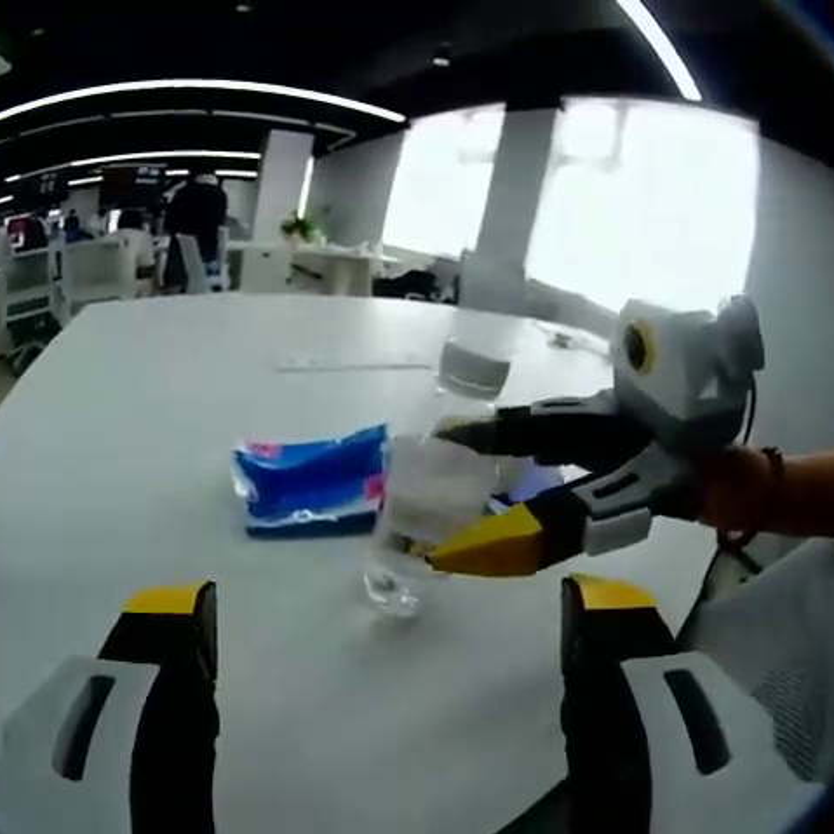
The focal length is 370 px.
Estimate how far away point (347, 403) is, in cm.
48.3
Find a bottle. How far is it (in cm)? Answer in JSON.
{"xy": [439, 483], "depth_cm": 17.0}
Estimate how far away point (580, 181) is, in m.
2.051
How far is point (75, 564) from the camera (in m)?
0.189
